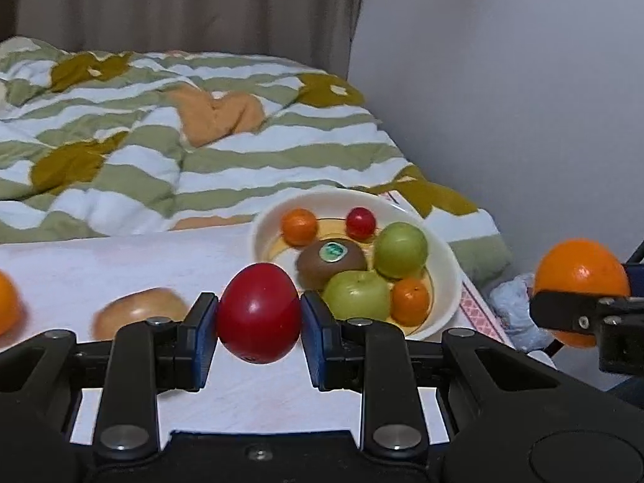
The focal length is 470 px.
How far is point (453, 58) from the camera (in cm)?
101.4
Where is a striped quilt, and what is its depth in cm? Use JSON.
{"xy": [31, 143], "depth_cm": 84.2}
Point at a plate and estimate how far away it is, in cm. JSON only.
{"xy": [331, 204], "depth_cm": 48.4}
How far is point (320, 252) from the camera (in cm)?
38.9
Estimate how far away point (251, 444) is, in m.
0.062
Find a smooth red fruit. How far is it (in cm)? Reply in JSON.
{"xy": [259, 316], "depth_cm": 13.5}
